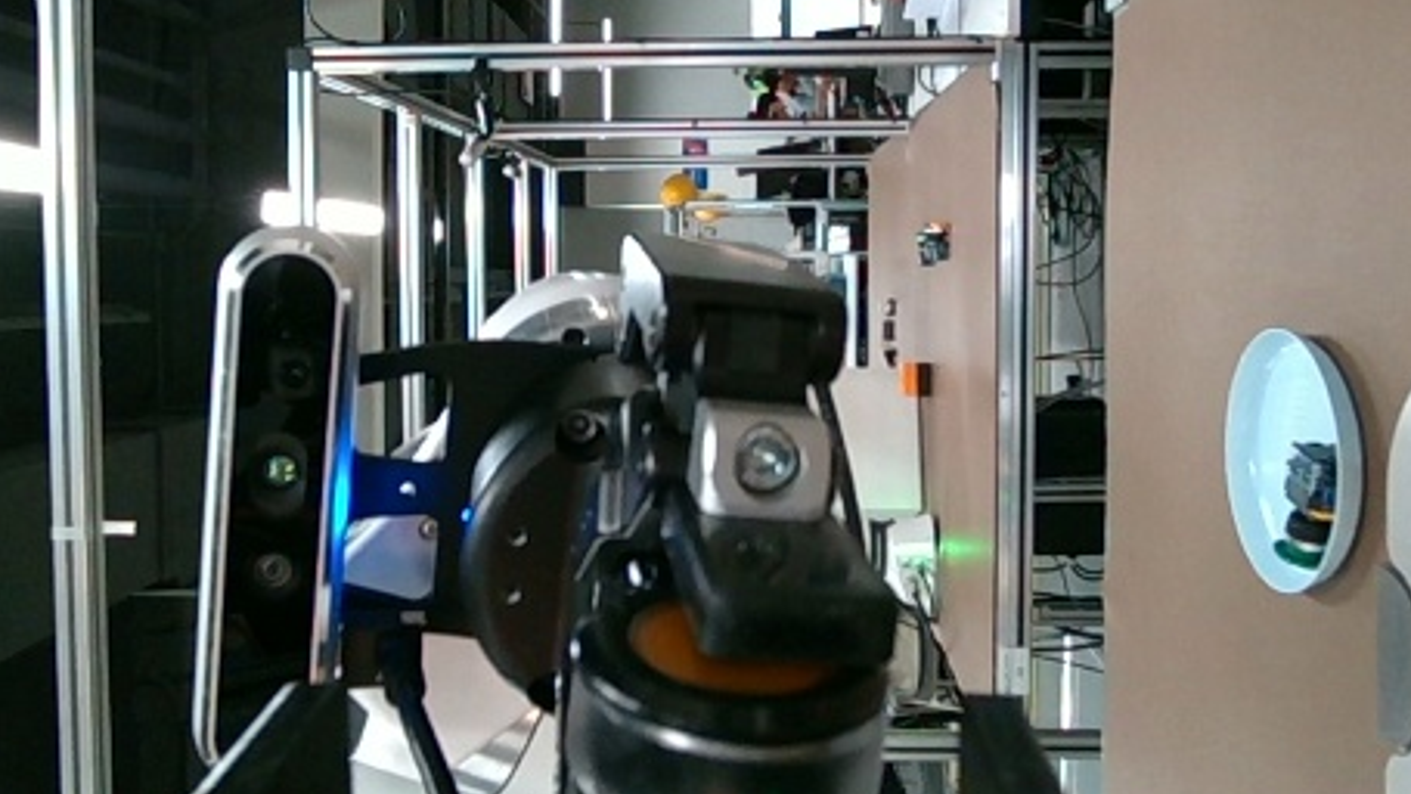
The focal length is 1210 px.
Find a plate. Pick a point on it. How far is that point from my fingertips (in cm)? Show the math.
Where the fingertips would meet: at (660, 733), depth ≈ 16.4 cm
Plate: at (1294, 454), depth ≈ 82.9 cm
Forward = object depth − fingertip depth = 82.9 − 16.4 = 66.5 cm
Right of the fingertips ≈ 39.6 cm
Down from the fingertips ≈ 5.0 cm
Straight-line distance = √(forward² + right² + down²) = √(66.5² + 39.6² + 5.0²) = 77.6 cm
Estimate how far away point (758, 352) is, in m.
0.163
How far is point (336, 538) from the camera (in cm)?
25.0
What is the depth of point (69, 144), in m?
1.357
